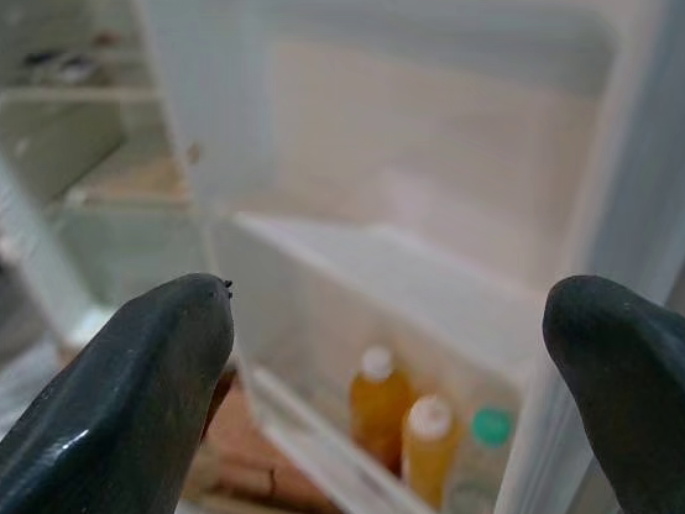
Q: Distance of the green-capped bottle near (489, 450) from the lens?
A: Depth: 16 in.
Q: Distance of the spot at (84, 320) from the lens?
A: Depth: 36 in.
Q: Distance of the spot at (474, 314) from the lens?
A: Depth: 13 in.
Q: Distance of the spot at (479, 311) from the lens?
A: Depth: 13 in.
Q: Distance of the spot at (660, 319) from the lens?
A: Depth: 3 in.
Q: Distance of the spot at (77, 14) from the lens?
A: Depth: 34 in.
